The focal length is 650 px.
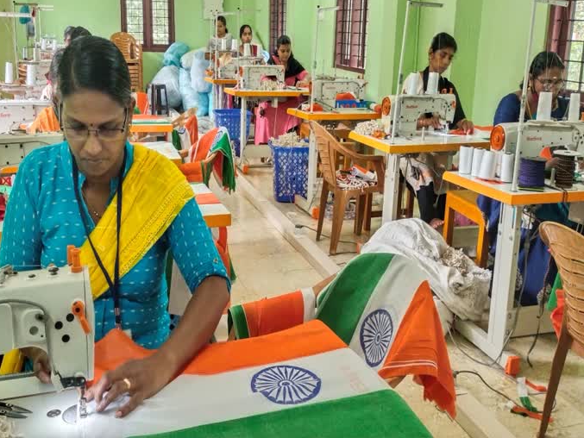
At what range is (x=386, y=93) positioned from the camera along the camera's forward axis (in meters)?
6.53

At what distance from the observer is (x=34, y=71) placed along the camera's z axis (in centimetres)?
459

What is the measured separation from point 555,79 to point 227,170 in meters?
1.87

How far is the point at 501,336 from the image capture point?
114 inches

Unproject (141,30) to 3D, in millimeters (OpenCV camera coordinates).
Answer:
(-2725, -3421, 11709)

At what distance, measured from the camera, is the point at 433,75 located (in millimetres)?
3996

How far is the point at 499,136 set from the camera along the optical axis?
2959 mm

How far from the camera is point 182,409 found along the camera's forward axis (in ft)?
3.59

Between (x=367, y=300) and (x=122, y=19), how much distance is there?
1112 cm

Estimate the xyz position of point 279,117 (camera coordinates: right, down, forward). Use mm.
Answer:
(-141, -1098, 7017)

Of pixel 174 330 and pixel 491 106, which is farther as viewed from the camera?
pixel 491 106

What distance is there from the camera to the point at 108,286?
4.41 ft

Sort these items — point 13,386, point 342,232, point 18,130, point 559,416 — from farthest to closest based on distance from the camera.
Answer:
point 342,232
point 18,130
point 559,416
point 13,386

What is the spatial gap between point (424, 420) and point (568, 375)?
0.80 meters

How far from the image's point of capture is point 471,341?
3139 millimetres

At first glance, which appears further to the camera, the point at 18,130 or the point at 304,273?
the point at 304,273

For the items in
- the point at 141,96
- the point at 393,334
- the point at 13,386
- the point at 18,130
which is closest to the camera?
the point at 13,386

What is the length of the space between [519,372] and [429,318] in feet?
5.34

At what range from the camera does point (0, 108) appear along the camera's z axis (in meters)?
3.75

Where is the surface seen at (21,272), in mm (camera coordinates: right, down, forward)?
(-458, 91, 1091)

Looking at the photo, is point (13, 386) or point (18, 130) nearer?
point (13, 386)

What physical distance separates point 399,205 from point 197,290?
336 centimetres

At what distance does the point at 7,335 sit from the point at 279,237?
3.79 m
